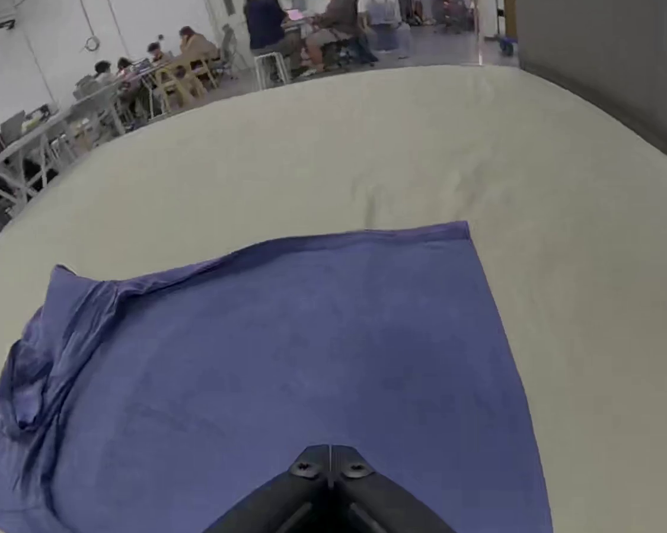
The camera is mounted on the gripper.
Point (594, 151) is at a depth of 46.3 cm.
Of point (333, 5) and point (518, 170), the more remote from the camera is point (333, 5).
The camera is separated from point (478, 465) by 18.0 cm.
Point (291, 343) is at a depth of 27.6 cm.
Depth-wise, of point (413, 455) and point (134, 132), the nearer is point (413, 455).
